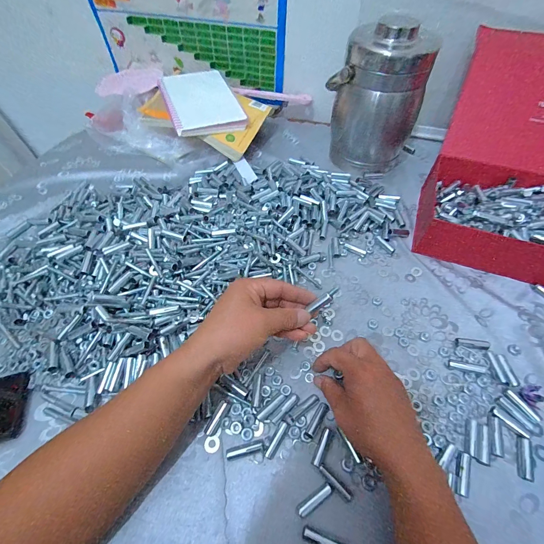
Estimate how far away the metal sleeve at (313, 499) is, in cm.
28.7
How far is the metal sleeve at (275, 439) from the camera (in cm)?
31.8
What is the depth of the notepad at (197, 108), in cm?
63.8
